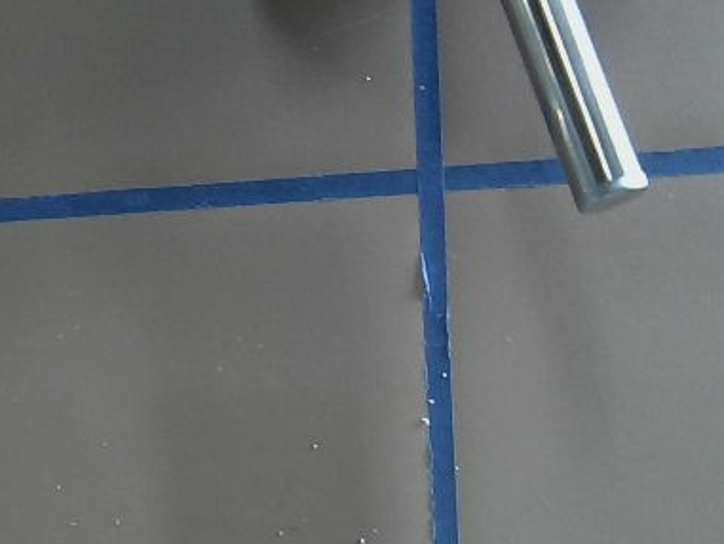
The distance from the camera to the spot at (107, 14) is 14.3 inches.
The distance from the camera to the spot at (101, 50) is 14.3 inches.
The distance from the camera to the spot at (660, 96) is 13.2 inches.
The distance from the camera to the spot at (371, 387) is 13.7 inches.
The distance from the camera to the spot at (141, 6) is 14.2 inches.
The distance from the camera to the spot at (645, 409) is 13.2 inches.
